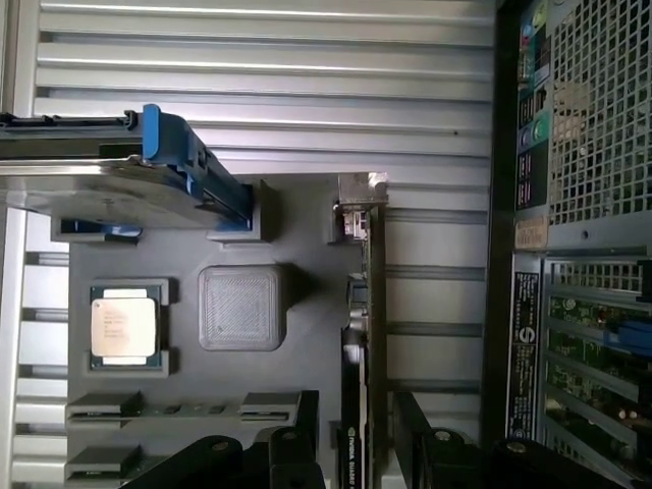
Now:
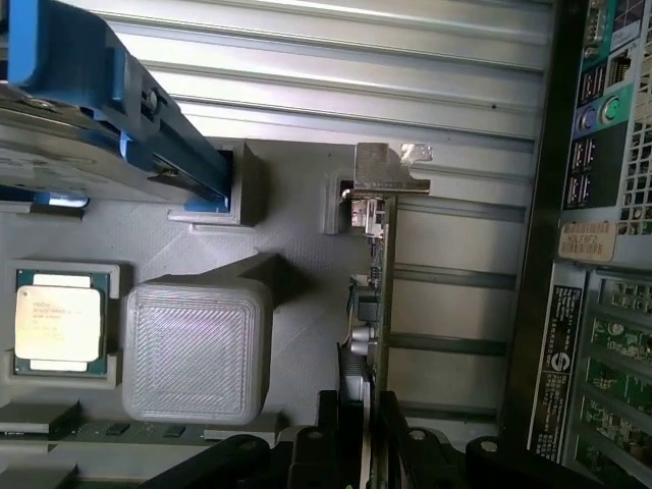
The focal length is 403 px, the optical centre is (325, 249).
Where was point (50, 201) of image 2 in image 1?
[112, 232]
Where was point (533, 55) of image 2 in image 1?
[482, 90]
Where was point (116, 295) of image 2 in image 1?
[166, 303]
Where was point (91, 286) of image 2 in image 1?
[147, 296]
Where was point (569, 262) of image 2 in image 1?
[524, 252]
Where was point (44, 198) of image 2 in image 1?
[108, 229]
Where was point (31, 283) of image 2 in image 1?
[101, 297]
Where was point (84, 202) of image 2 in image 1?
[138, 232]
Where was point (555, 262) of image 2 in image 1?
[514, 253]
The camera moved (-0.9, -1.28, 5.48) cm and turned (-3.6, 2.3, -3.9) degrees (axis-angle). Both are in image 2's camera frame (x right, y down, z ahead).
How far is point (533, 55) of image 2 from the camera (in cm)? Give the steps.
Same point in image 1: (482, 90)
Lens distortion: small
Without the rotation = (482, 90) rotated by (3.6, -2.3, 3.9) degrees = (479, 73)
Shift in x = 479 - 533 = -54 px
Pixels from centre = 479 - 325 = 154 px
Depth = (focal length * move right - pixels from centre * move ahead) / shift = (403 * (-0.9) - 154 * 5.48) / (-54) = (-362.7 - 843.92) / (-54) = -1206.62 / (-54) = 22.3 cm
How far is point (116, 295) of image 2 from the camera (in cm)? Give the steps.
Same point in image 1: (166, 303)
Lens distortion: small
Without the rotation = (166, 303) rotated by (3.6, -2.3, 3.9) degrees = (145, 267)
Shift in x = 145 - 116 = 29 px
Pixels from centre = 145 - 325 = -180 px
Depth = (focal length * move right - pixels from centre * move ahead) / shift = (403 * (-0.9) - (-180) * 5.48) / 29 = (-362.7 - (-986.4)) / 29 = 623.7 / 29 = 21.5 cm
